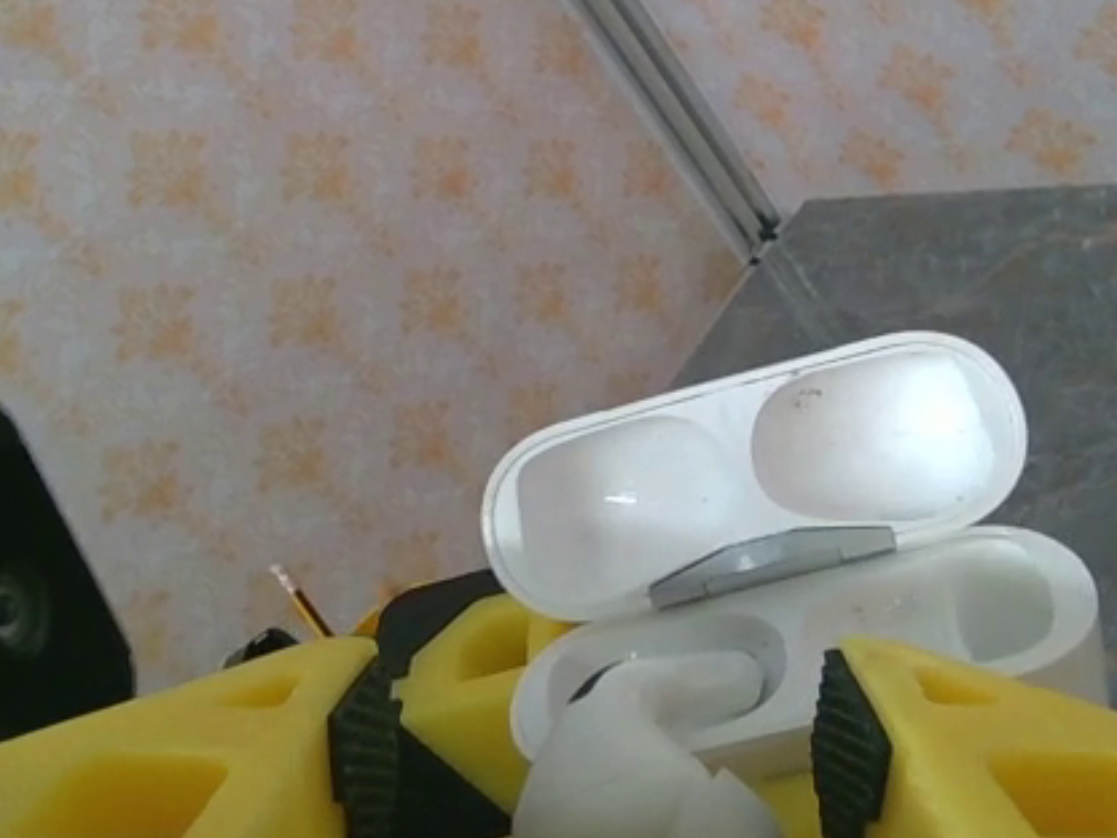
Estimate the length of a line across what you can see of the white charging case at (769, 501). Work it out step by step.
True span ≈ 3.4 cm
Endpoints: (741, 373), (813, 701)
Span in pixels = √((813 − 741)² + (701 − 373)²) = 336 px
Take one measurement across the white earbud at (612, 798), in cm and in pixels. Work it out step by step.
True span ≈ 1.9 cm
Endpoints: (519, 807), (744, 787)
Span in pixels = √((744 − 519)² + (807 − 787)²) = 226 px
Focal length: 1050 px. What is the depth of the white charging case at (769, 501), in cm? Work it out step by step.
Depth = focal length × true span / span in pixels = 1050 × 3.4 / 336 = 10.6 cm
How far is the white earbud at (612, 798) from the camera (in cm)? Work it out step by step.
Depth = focal length × true span / span in pixels = 1050 × 1.9 / 226 = 8.8 cm
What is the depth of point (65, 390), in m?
0.608
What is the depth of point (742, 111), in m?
0.839
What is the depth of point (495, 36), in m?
0.775
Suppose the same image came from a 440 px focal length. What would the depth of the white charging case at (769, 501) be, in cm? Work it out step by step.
Depth = focal length × true span / span in pixels = 440 × 3.4 / 336 = 4.5 cm
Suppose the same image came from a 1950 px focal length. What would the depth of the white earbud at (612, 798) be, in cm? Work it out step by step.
Depth = focal length × true span / span in pixels = 1950 × 1.9 / 226 = 16.4 cm
